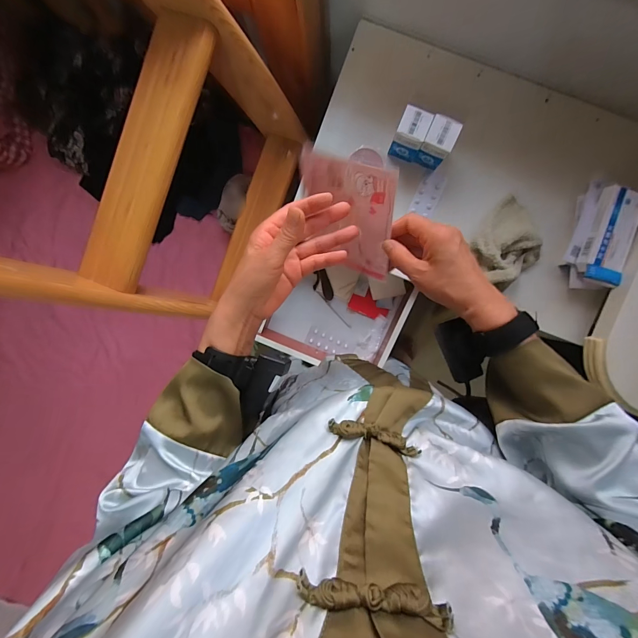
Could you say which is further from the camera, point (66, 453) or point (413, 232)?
point (66, 453)

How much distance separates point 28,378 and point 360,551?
1.137m

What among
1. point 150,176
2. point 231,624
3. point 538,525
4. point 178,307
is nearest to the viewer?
point 231,624

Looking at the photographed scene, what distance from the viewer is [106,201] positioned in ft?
1.385

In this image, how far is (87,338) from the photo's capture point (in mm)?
926

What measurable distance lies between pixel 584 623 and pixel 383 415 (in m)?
0.169

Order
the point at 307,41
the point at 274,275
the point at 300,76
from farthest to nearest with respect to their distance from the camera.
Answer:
the point at 300,76
the point at 307,41
the point at 274,275

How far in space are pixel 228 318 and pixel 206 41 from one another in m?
0.355

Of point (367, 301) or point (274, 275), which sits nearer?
point (274, 275)

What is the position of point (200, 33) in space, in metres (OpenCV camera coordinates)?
(-0.145, -0.349, 0.402)

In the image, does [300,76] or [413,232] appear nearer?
[413,232]

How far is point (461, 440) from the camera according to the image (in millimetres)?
330

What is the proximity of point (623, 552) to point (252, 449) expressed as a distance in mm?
259

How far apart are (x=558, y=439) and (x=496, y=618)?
17.8 centimetres

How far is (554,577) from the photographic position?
20.0 cm

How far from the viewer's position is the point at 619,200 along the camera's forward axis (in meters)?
0.532

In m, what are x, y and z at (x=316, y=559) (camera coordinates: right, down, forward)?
(-0.001, 0.143, 0.196)

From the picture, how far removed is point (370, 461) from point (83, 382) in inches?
38.99

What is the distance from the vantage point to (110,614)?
168 mm

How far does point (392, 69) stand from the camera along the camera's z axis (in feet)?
1.914

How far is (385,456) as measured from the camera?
0.276 m

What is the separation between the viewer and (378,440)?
286 mm

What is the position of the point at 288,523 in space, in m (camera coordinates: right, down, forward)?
(-0.021, 0.139, 0.223)
